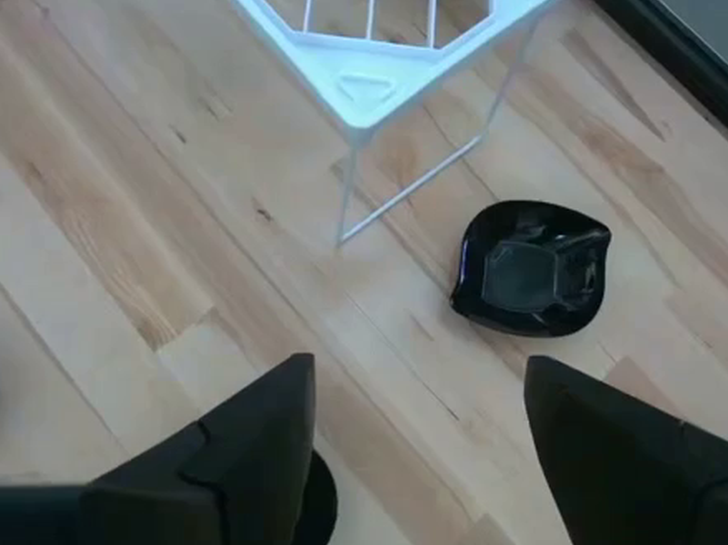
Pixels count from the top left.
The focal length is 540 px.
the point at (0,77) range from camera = 36 centimeters
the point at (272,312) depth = 33 centimeters
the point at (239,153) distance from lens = 36 centimeters
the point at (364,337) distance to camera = 33 centimeters
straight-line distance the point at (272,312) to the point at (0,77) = 24 centimeters
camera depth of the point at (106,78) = 36 centimeters
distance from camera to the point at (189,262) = 33 centimeters
